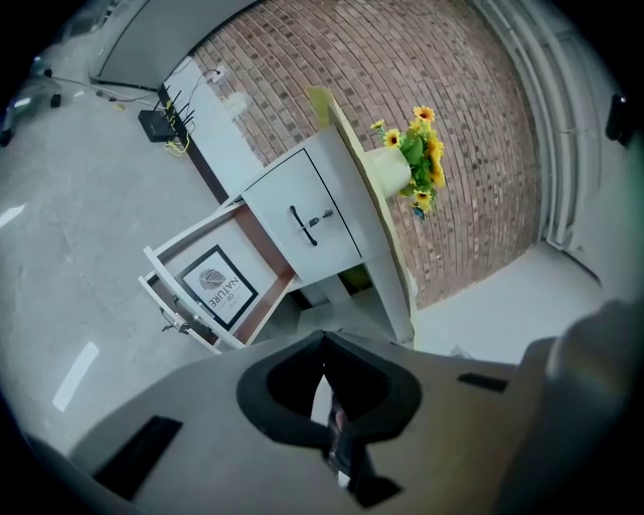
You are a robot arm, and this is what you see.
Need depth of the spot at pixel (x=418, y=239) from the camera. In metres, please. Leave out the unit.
0.919
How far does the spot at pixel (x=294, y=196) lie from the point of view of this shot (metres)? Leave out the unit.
0.336
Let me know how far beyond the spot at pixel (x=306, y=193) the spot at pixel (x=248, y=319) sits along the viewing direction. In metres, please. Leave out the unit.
0.077
